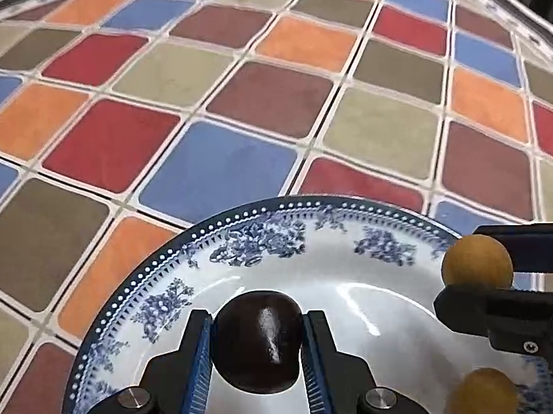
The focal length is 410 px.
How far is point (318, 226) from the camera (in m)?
0.189
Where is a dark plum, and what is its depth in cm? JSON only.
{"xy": [259, 349], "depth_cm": 10.6}
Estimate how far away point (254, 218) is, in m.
0.188
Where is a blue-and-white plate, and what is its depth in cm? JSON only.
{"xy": [195, 259], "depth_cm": 17.7}
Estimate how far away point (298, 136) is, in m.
0.238
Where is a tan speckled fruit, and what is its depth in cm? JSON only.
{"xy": [478, 259], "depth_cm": 11.8}
